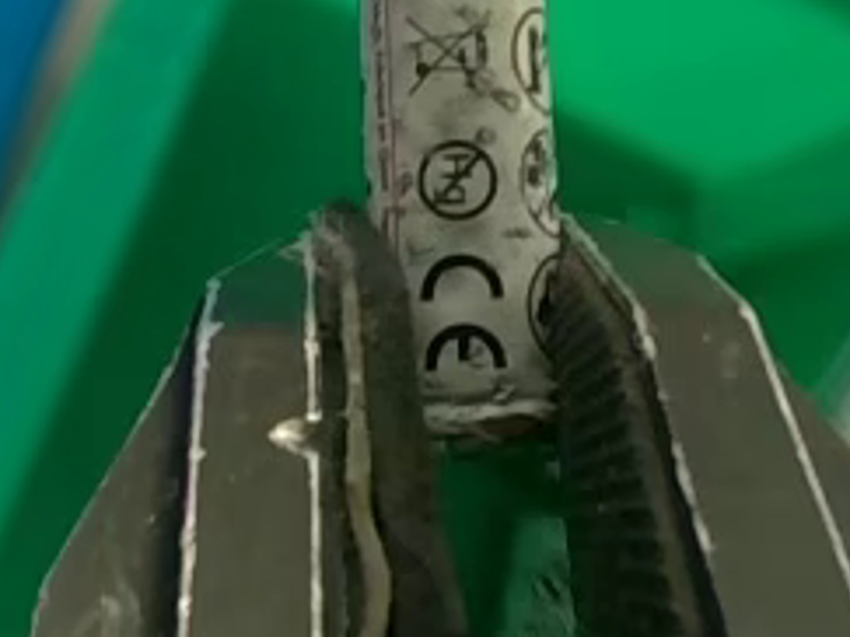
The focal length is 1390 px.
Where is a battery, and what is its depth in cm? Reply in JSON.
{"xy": [452, 75], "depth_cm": 10.0}
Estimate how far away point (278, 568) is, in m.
0.061
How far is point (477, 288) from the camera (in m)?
0.096
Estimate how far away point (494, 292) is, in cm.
9.6
